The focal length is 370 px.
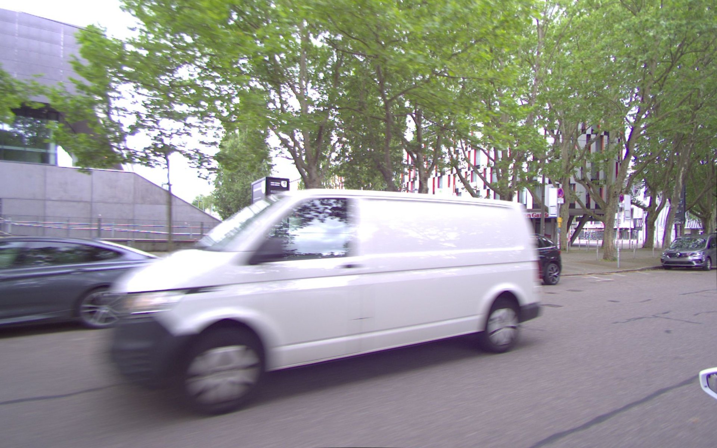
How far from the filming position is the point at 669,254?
18613mm

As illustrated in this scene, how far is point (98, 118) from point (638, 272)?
23.7 m

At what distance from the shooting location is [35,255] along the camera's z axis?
6.02 metres

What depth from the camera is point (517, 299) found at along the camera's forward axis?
4855 millimetres

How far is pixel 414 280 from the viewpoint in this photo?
13.0 ft

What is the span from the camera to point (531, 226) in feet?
17.0

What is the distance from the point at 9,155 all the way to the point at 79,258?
39.5 m

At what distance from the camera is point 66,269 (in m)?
5.79

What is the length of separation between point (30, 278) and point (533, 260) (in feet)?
24.1

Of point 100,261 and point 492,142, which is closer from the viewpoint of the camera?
point 100,261

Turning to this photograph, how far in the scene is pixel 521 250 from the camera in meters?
4.93

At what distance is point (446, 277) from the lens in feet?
13.8

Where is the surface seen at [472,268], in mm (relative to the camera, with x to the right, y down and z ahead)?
(1349, 485, 4461)

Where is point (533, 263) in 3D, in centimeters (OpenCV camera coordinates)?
(237, 48, 505)

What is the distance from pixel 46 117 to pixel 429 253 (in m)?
19.2

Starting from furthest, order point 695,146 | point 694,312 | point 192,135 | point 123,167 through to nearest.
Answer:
point 695,146
point 123,167
point 192,135
point 694,312

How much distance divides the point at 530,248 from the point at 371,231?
242 cm

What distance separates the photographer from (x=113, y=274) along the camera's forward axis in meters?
6.10

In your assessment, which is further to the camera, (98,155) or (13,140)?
(13,140)

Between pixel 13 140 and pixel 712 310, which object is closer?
pixel 712 310

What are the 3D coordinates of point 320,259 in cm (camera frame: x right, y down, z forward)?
(-39, 30, 349)

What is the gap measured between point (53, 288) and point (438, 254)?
5822 millimetres

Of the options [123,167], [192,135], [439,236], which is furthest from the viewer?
[123,167]
